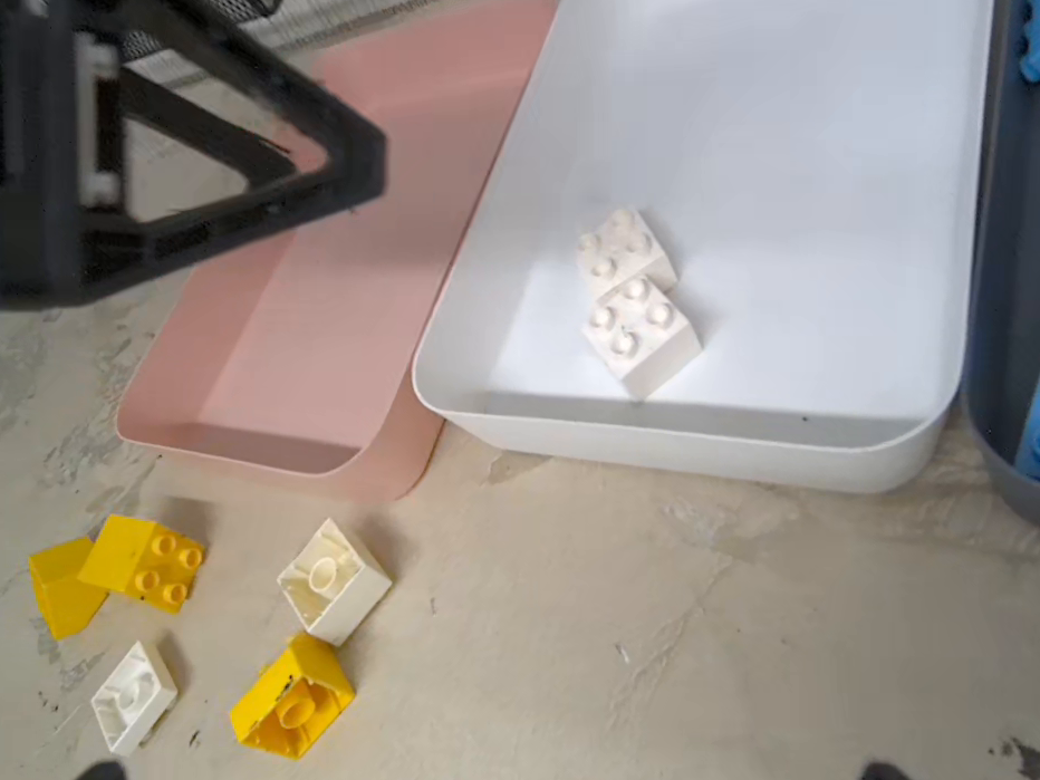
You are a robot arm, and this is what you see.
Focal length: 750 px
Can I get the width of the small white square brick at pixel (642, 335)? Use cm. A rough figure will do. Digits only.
3

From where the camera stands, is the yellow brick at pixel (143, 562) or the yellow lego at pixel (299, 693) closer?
yellow lego

